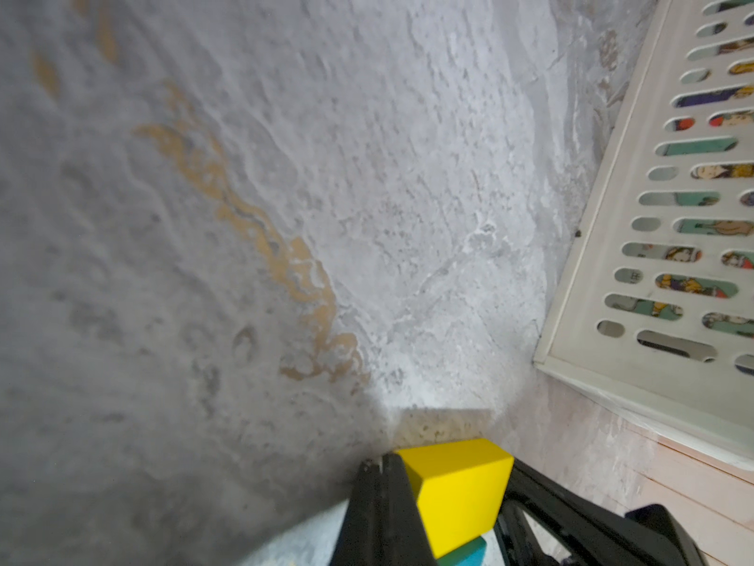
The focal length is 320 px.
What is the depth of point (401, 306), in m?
0.094
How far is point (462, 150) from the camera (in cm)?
9.8
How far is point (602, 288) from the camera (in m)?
0.148
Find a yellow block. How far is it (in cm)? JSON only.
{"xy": [456, 472], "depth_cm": 10.4}
